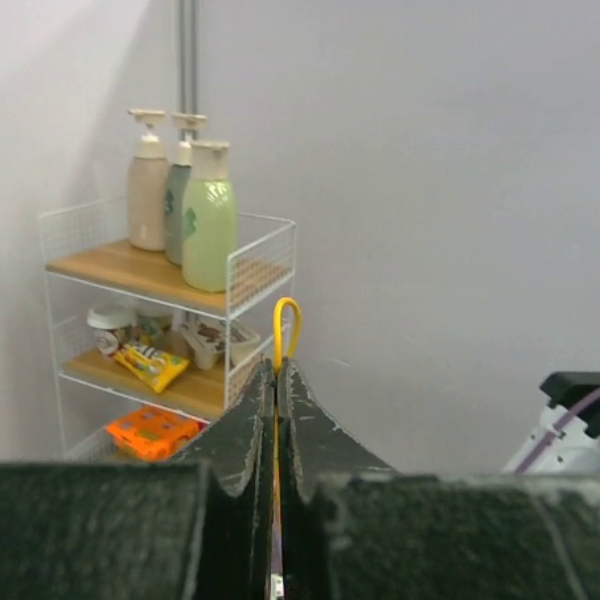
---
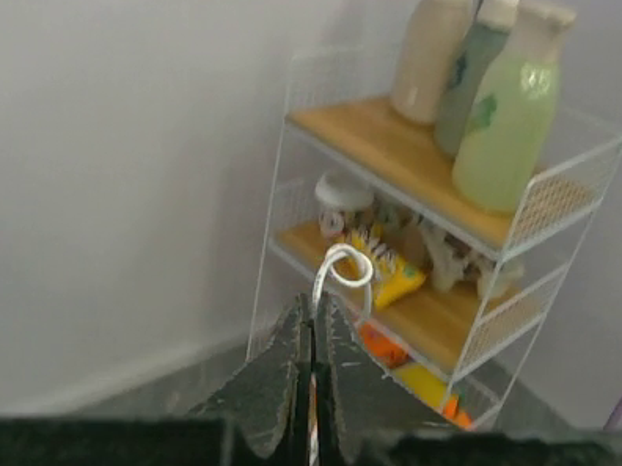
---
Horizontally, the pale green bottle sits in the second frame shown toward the right.
